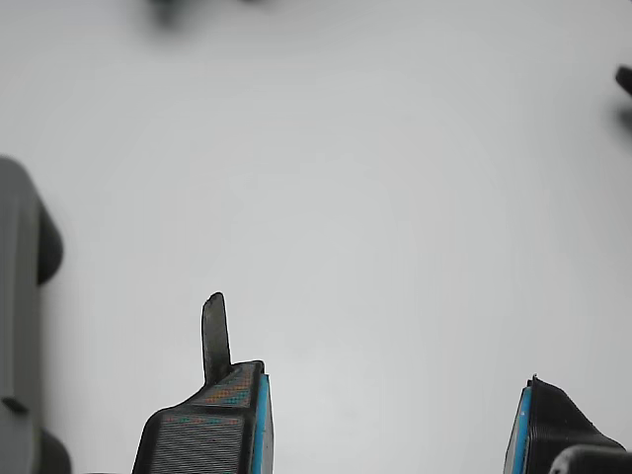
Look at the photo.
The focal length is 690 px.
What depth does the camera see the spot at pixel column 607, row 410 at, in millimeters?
I'd estimate 304 millimeters.

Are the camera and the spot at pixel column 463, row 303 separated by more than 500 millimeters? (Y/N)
N

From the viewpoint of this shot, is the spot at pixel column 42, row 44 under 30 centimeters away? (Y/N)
N

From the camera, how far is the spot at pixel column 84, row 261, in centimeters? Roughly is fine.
The camera is 33 centimeters from the spot at pixel column 84, row 261.

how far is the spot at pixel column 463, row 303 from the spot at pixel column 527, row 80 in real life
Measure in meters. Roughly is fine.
0.16 meters

